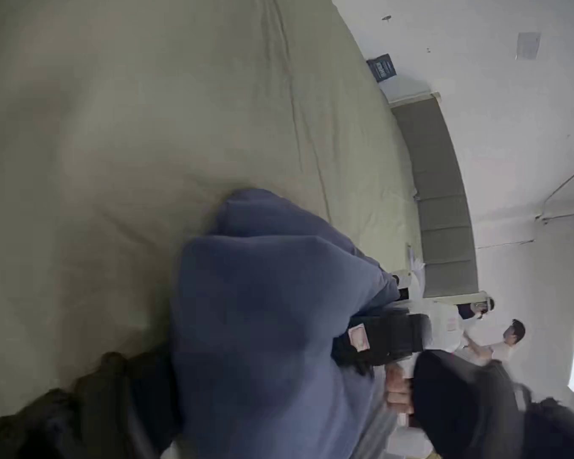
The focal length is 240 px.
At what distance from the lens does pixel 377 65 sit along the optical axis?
3.382 ft

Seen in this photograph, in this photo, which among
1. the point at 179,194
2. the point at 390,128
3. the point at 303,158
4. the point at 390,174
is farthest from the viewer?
the point at 390,128

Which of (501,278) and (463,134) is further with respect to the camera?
(501,278)

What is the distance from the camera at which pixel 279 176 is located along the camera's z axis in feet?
0.556

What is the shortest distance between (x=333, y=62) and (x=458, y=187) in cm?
103.2

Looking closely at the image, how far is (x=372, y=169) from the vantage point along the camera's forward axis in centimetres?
43.7

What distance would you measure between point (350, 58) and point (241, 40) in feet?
1.638

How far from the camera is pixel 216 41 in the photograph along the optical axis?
125 mm

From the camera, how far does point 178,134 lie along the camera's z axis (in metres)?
0.105

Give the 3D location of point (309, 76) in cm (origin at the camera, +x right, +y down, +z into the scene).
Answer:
(2.2, -17.6, 24.2)

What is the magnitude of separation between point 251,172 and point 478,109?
74.38 inches

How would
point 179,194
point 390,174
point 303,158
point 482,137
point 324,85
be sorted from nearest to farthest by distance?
point 179,194
point 303,158
point 324,85
point 390,174
point 482,137

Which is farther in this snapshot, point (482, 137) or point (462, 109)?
point (482, 137)

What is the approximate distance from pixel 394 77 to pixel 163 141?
4.761 ft

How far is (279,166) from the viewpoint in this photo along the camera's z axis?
17.2 cm

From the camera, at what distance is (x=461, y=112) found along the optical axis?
1269 mm

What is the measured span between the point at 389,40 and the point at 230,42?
1.192 meters

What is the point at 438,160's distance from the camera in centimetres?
106.6

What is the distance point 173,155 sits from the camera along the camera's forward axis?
0.338 feet

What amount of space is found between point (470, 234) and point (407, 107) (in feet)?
2.686

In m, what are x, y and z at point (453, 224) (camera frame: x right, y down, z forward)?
(0.820, -0.037, 1.004)

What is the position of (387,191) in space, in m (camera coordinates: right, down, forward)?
(0.240, -0.095, 0.541)

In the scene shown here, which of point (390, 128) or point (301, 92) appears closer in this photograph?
point (301, 92)
